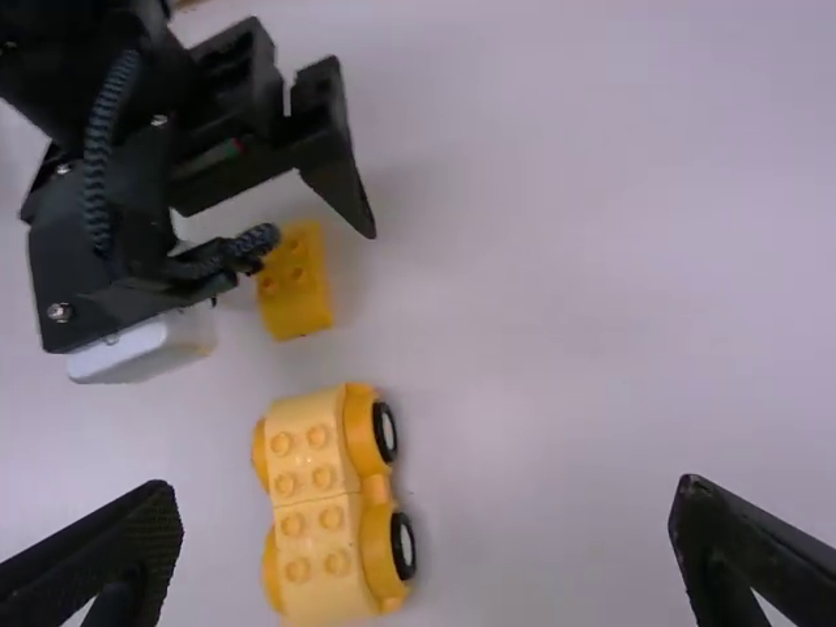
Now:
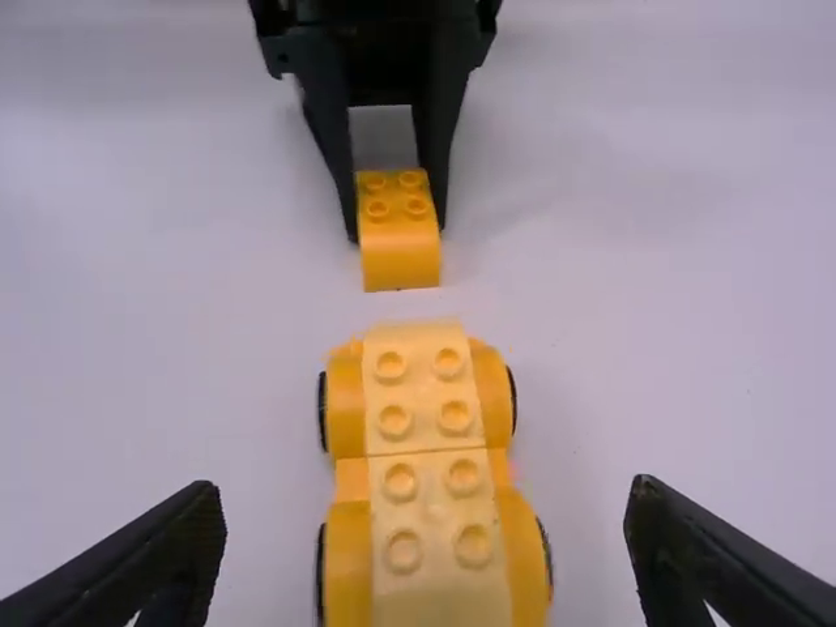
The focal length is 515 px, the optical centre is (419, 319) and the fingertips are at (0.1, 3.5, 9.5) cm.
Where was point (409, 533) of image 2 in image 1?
[298, 559]
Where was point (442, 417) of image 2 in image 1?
[313, 479]
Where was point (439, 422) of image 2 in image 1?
[312, 482]
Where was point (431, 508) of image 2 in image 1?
[312, 541]
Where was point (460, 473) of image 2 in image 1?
[328, 515]
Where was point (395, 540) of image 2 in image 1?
[290, 565]
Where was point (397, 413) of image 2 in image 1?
[286, 479]
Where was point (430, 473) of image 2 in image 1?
[310, 517]
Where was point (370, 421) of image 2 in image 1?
[272, 484]
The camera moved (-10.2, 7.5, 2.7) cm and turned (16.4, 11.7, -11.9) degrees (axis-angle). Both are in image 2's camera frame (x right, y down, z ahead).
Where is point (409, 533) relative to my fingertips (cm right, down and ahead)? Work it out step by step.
Same point in image 1: (298, 559)
Lens distortion: small
Without the rotation = (298, 559) rotated by (-16.4, -11.7, 11.9) degrees = (57, 753)
Parallax in x = 57 - 409 = -352 px
Pixels from centre = 57 - 419 = -362 px
Depth = (focal length * move right - pixels from centre * move ahead) / parallax = (515 * (-10.2) - (-362) * 2.7) / (-352) = (-5253 - (-977.4)) / (-352) = -4275.6 / (-352) = 12.1 cm
Right of the camera = (x - centre x) * depth / focal length = (409 - 419) * 12.1 / 515 = -0.2 cm
Down from the camera = (y - centre y) * depth / focal length = (533 - 319) * 12.1 / 515 = 5.0 cm
From the fingertips = (right, down, depth) - fingertips = (-0.2, 5.0, 12.1) - (0.1, 3.5, 9.5) = (-0.3, 1.5, 2.6) cm
Between the fingers? no
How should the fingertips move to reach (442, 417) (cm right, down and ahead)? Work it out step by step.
Same point in image 1: (313, 479)
Lens distortion: small
Without the rotation = (313, 479) rotated by (-16.4, -11.7, 11.9) degrees = (115, 637)
Parallax in x = 115 - 442 = -327 px
Pixels from centre = 115 - 419 = -304 px
Depth = (focal length * move right - pixels from centre * move ahead) / parallax = (515 * (-10.2) - (-304) * 2.7) / (-327) = (-5253 - (-820.8)) / (-327) = -4432.2 / (-327) = 13.6 cm
Right of the camera = (x - centre x) * depth / focal length = (442 - 419) * 13.6 / 515 = 0.6 cm
Down from the camera = (y - centre y) * depth / focal length = (417 - 319) * 13.6 / 515 = 2.6 cm
From the fingertips = (right, down, depth) - fingertips = (0.6, 2.6, 13.6) - (0.1, 3.5, 9.5) = (0.5, -0.9, 4.1) cm
Between the fingers? no
